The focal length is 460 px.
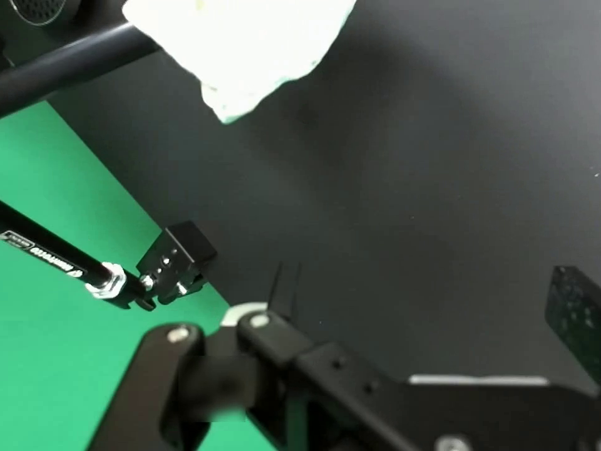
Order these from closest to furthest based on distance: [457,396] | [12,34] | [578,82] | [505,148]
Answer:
[457,396]
[578,82]
[505,148]
[12,34]

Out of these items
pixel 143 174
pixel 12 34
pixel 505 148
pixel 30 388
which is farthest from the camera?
pixel 12 34

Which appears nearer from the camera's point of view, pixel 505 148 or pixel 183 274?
pixel 505 148

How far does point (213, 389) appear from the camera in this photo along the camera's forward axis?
0.11m

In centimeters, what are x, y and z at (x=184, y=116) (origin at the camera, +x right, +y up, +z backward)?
(-11.0, 10.4, -45.2)

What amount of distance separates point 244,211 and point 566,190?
27.6 cm

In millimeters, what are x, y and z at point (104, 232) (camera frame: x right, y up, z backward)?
(-197, -7, -486)

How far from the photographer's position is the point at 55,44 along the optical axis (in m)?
0.51

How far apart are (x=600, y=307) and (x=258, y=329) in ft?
0.31

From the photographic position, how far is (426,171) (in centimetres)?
35.3

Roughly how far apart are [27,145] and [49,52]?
0.28 m

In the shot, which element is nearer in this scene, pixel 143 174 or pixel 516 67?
pixel 516 67

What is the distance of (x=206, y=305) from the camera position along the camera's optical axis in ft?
1.61

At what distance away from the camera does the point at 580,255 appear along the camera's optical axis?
0.31 meters

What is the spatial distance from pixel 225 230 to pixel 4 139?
23.7 centimetres

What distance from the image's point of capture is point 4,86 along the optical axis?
254 millimetres

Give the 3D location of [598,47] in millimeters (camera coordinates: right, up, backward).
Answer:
(193, 116, -283)

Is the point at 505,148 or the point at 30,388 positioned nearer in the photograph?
the point at 505,148

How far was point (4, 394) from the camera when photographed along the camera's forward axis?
15.08 inches

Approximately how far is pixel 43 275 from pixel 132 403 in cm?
41.7

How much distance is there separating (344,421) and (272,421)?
35 mm

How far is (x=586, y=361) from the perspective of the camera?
12.9 cm

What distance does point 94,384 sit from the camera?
1.381 ft
